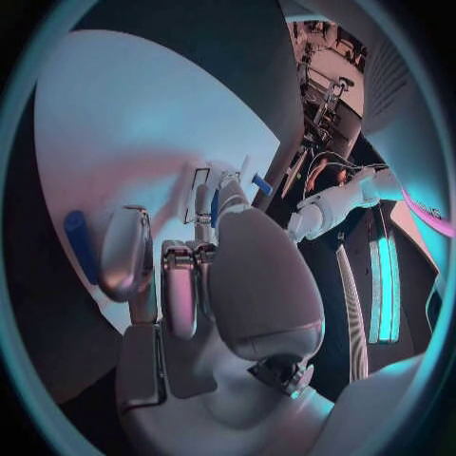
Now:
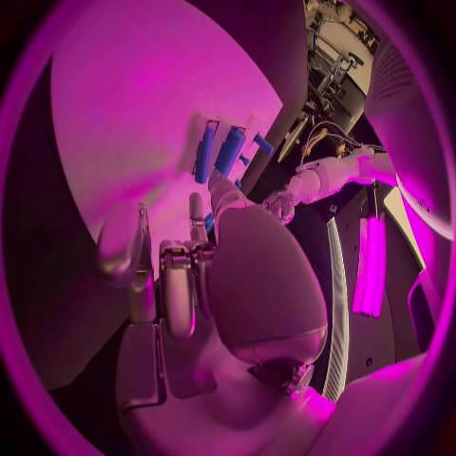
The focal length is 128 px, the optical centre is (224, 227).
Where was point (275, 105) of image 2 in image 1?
[272, 144]
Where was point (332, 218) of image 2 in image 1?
[341, 246]
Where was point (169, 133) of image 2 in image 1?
[157, 184]
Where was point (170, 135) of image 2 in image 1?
[158, 186]
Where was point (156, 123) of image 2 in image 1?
[141, 174]
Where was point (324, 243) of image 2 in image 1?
[334, 273]
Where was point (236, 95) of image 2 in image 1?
[227, 138]
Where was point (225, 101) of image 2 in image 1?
[216, 146]
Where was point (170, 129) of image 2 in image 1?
[158, 180]
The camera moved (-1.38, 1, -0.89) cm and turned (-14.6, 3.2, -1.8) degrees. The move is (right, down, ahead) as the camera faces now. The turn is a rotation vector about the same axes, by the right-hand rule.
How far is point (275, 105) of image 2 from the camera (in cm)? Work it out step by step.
In image 1: (272, 144)
Lens distortion: too large to triangulate
Estimated depth ~ 22.0 cm
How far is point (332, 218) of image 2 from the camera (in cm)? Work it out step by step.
In image 1: (341, 246)
Lens distortion: too large to triangulate
Estimated depth ~ 249.3 cm
